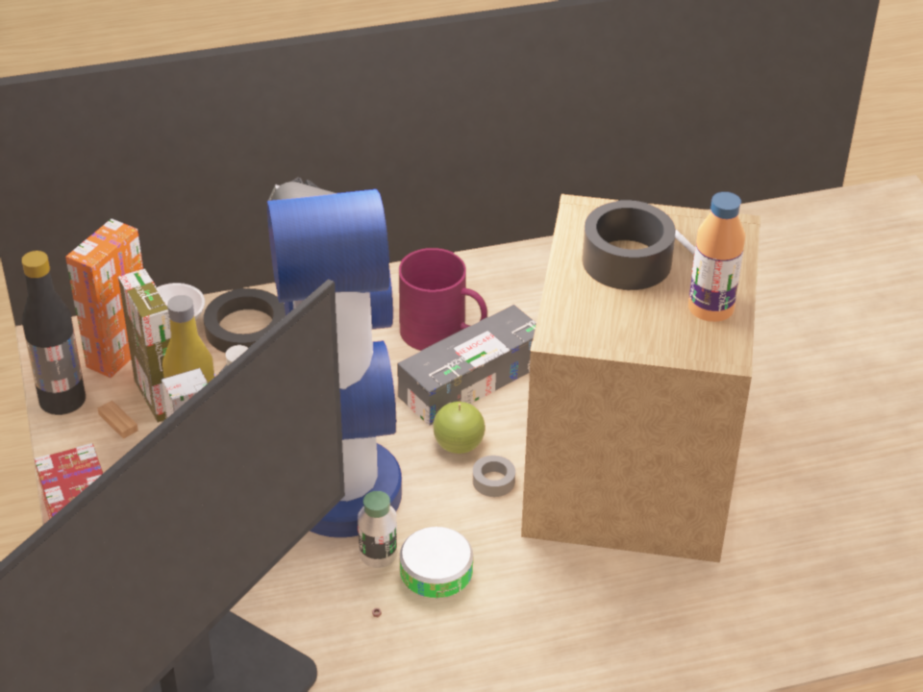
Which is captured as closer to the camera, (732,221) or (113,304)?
(732,221)

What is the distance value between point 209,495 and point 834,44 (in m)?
1.410

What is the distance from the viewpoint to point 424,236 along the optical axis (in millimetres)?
2687

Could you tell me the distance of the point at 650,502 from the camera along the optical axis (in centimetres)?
196.9

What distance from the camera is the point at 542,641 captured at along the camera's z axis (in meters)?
1.929

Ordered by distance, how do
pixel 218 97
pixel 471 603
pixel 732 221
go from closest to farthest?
pixel 732 221 < pixel 471 603 < pixel 218 97

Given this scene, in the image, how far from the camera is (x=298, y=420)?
1.786 metres

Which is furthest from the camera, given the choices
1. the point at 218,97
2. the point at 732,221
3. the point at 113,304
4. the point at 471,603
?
the point at 218,97

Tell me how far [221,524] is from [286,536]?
0.144m

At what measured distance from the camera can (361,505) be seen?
6.667ft

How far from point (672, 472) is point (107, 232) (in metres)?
0.774

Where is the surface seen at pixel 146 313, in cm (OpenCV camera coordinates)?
(-37.7, -3.9, 206.7)

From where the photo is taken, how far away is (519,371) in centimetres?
224.0

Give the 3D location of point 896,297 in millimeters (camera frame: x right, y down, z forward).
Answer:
(600, -67, 2379)

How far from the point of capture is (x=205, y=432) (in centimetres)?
164.0

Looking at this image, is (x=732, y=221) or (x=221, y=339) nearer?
(x=732, y=221)

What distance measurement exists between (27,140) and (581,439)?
945 mm

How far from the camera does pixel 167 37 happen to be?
14.788 ft

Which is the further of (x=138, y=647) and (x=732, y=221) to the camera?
(x=732, y=221)

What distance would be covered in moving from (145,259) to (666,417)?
1000 millimetres

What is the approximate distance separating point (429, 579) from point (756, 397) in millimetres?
538

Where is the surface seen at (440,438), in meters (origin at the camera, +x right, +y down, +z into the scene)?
(-0.025, 0.114, 2.117)

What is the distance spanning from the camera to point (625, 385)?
1.856 metres
